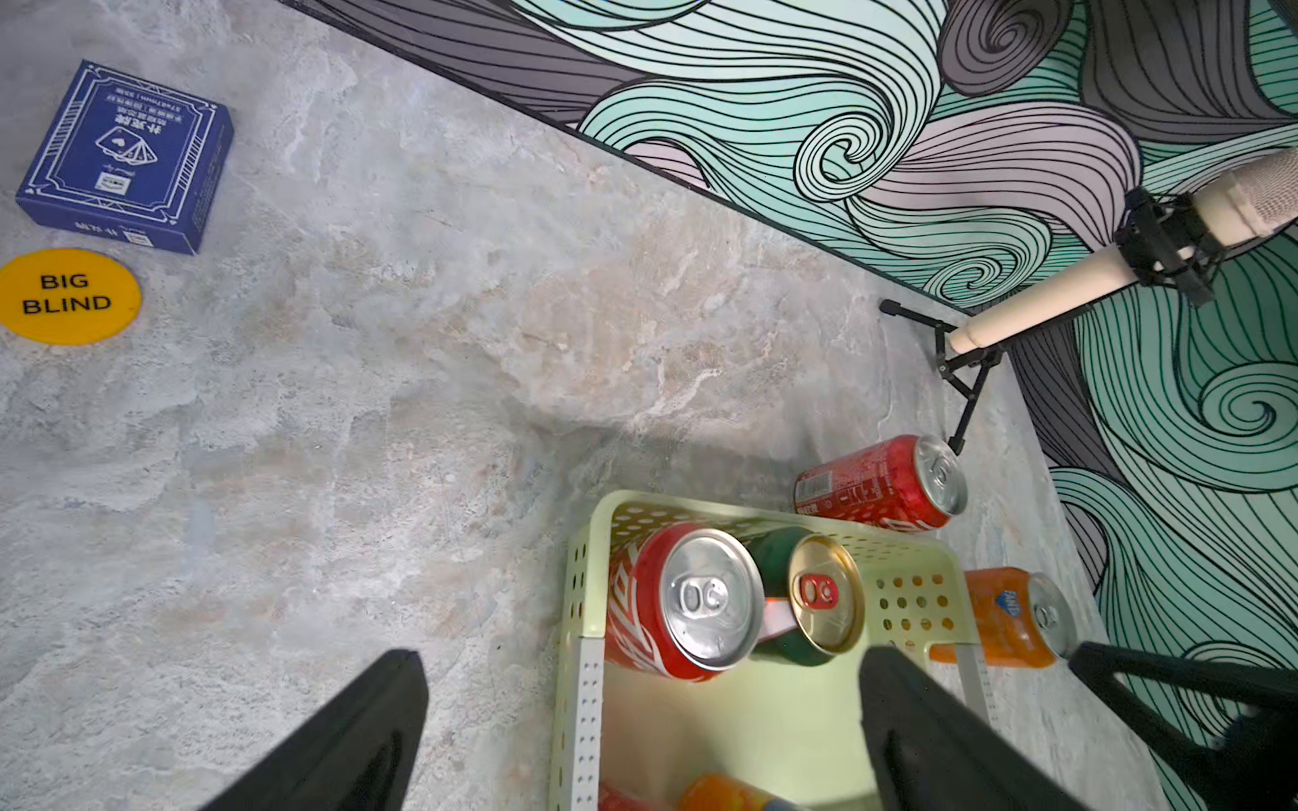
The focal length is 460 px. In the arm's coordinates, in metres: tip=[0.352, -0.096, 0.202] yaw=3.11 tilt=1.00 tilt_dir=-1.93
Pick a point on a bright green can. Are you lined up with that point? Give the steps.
Bright green can: pixel (813, 623)
Spot straight below the gripper: (484, 658)
Offset right in the picture ≈ 0.134 m
Offset up in the picture ≈ 0.015 m
Picture right, in the arm's axes = (cos(yaw), sin(yaw)) = (cos(3.11), sin(3.11)) = (-1.000, 0.032)
Picture up, in the arm's axes = (-sin(yaw), cos(yaw)) = (-0.032, -1.000)
Move = offset right × picture right + offset up × picture up = 0.134 × (-1.000, 0.032) + 0.015 × (-0.032, -1.000) = (-0.134, -0.011) m
New position = tip + move = (0.352, -0.096) + (-0.134, -0.011) = (0.218, -0.107) m
Distance to move = √((-0.134)² + (-0.011)²) = 0.134 m
Lined up (within 0.02 m)? 0.134 ≥ 0.02, so no
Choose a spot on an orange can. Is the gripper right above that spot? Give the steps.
Orange can: pixel (1021, 606)
Spot straight below the gripper: (484, 658)
Offset right in the picture ≈ 0.337 m
Offset up in the picture ≈ 0.030 m
Picture right, in the arm's axes = (cos(yaw), sin(yaw)) = (cos(3.11), sin(3.11)) = (-1.000, 0.032)
Picture up, in the arm's axes = (-sin(yaw), cos(yaw)) = (-0.032, -1.000)
Move = offset right × picture right + offset up × picture up = 0.337 × (-1.000, 0.032) + 0.030 × (-0.032, -1.000) = (-0.338, -0.019) m
New position = tip + move = (0.352, -0.096) + (-0.338, -0.019) = (0.014, -0.115) m
Distance to move = √((-0.338)² + (-0.019)²) = 0.339 m
Lined up (within 0.02 m)? 0.339 ≥ 0.02, so no
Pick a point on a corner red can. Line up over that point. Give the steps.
Corner red can: pixel (899, 485)
Spot straight below the gripper: (484, 658)
Offset right in the picture ≈ 0.242 m
Offset up in the picture ≈ 0.098 m
Picture right, in the arm's axes = (cos(yaw), sin(yaw)) = (cos(3.11), sin(3.11)) = (-1.000, 0.032)
Picture up, in the arm's axes = (-sin(yaw), cos(yaw)) = (-0.032, -1.000)
Move = offset right × picture right + offset up × picture up = 0.242 × (-1.000, 0.032) + 0.098 × (-0.032, -1.000) = (-0.245, -0.090) m
New position = tip + move = (0.352, -0.096) + (-0.245, -0.090) = (0.107, -0.186) m
Distance to move = √((-0.245)² + (-0.090)²) = 0.261 m
Lined up before the move (within 0.02 m)? 0.261 ≥ 0.02, so no
